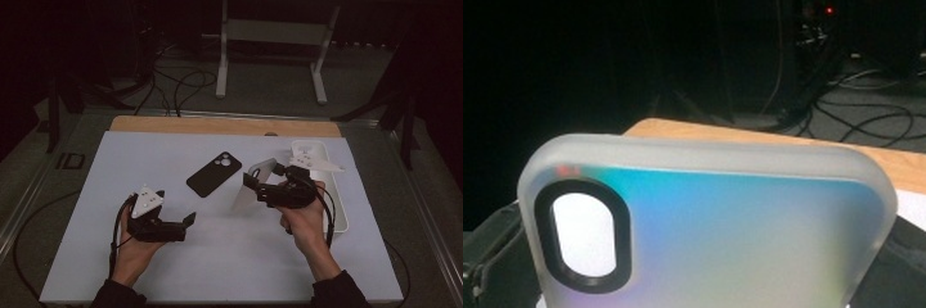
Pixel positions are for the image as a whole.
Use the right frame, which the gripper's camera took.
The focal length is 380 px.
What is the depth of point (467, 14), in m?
1.00
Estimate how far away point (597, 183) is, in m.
0.07
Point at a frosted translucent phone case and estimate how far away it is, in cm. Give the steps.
Position in the image: (717, 281)
Endpoints: (536, 272), (864, 272)
Size in pixels = 864 - 536 = 328 px
Actual size ≈ 6.7 cm
Depth = focal length · actual size / size in pixels = 380 · 6.7 / 328 = 7.8 cm
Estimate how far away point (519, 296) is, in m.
0.08
